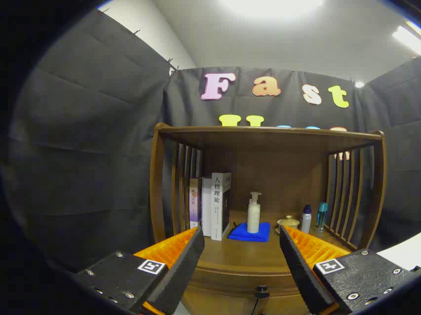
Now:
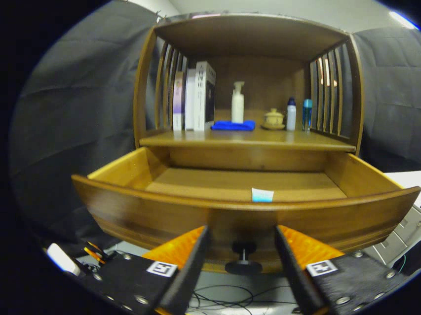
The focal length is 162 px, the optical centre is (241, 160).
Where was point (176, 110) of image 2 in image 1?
[193, 218]
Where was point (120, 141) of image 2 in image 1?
[133, 215]
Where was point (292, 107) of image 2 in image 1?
[307, 215]
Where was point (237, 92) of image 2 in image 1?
[253, 203]
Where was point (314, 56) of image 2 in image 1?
[334, 150]
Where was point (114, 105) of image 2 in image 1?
[127, 178]
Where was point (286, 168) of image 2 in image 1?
hidden
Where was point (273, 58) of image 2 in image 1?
[291, 152]
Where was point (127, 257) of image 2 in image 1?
on the gripper
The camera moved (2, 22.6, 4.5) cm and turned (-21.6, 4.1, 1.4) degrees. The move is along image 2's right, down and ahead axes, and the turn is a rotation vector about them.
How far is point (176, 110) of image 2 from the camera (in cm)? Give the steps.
In image 1: (193, 218)
Lens distortion: too large to triangulate
Depth by eye ≈ 49.4 cm
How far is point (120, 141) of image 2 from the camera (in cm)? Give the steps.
In image 1: (133, 215)
Lens distortion: too large to triangulate
Depth by eye ≈ 76.0 cm
